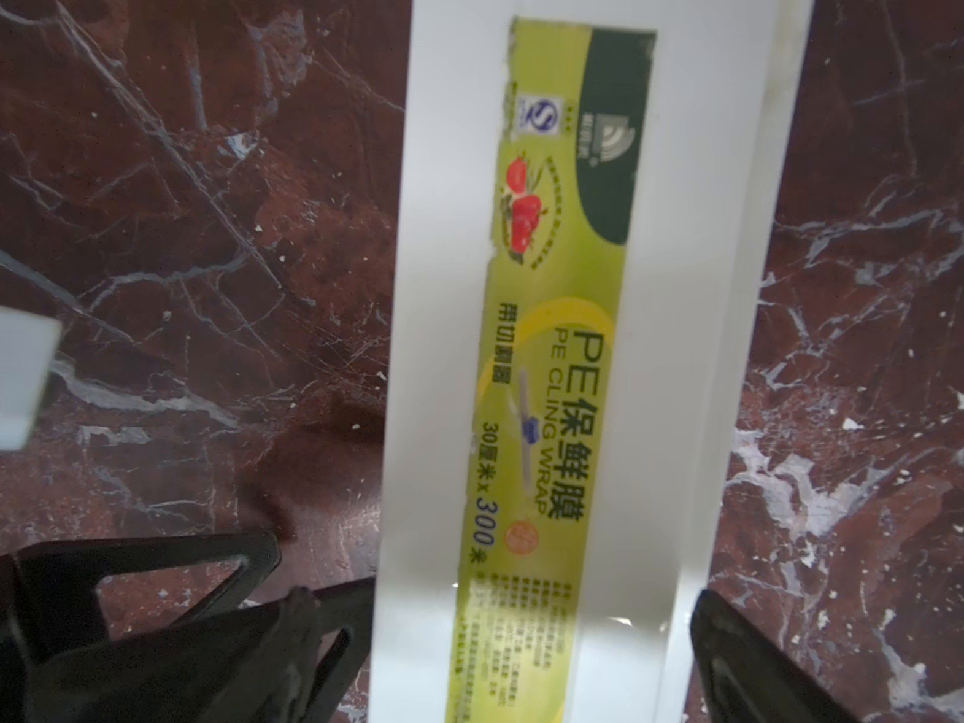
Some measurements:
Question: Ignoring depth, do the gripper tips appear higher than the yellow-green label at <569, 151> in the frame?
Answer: No.

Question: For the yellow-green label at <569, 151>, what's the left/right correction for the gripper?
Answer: 0.5 inches to the right, roughly.

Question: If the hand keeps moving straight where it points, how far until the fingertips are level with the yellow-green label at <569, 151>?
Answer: About 1.2 inches along the axis.

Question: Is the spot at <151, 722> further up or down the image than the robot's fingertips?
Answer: The spot at <151, 722> is further down in the image.

